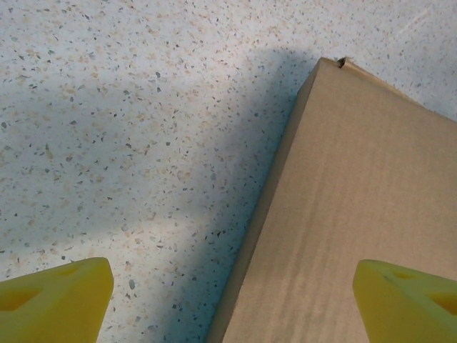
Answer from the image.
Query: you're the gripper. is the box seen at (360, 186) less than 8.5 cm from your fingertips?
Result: No
